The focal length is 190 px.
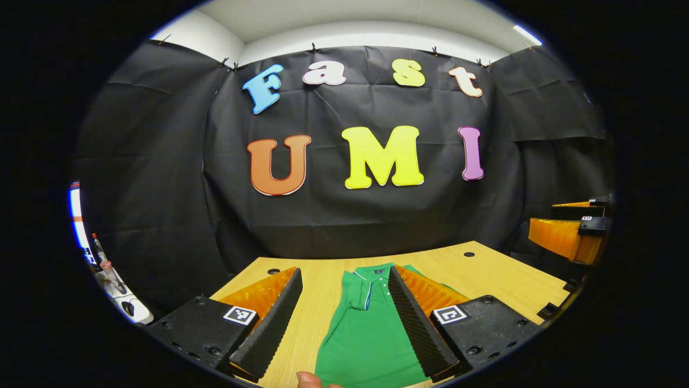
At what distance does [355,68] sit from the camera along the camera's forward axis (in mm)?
771

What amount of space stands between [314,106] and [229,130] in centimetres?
46.0

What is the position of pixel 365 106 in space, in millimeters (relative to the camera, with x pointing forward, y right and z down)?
(775, 97, -477)

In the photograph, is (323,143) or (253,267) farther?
(323,143)

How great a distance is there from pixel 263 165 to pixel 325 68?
0.687 metres

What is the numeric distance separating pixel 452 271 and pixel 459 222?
362mm

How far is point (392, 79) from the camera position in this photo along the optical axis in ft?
2.513

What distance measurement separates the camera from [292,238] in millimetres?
784

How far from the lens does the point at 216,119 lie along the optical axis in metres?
0.717

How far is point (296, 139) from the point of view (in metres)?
0.793

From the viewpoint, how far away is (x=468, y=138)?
2.426ft

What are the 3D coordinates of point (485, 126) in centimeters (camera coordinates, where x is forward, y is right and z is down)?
(73.3, 78.8, -43.5)

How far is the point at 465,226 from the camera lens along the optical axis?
0.787 meters

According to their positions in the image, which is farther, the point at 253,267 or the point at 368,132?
the point at 368,132

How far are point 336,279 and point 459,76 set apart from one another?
138.5cm

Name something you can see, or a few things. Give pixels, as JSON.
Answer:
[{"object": "wooden table", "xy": [497, 272]}, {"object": "green polo shirt", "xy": [366, 335]}]

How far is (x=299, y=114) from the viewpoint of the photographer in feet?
2.604
